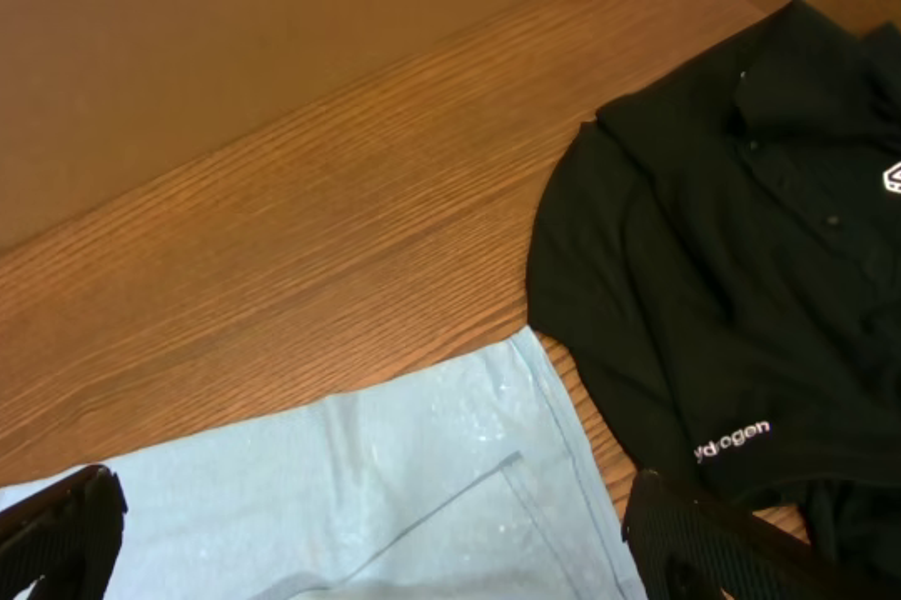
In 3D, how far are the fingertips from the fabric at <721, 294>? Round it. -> 13 in, roughly.
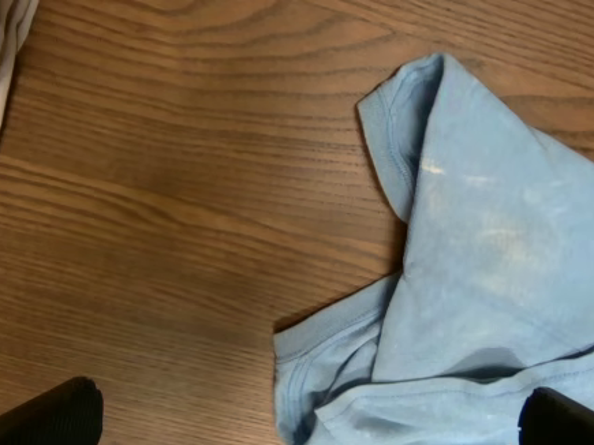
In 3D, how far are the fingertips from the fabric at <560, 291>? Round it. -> 9 in, roughly.
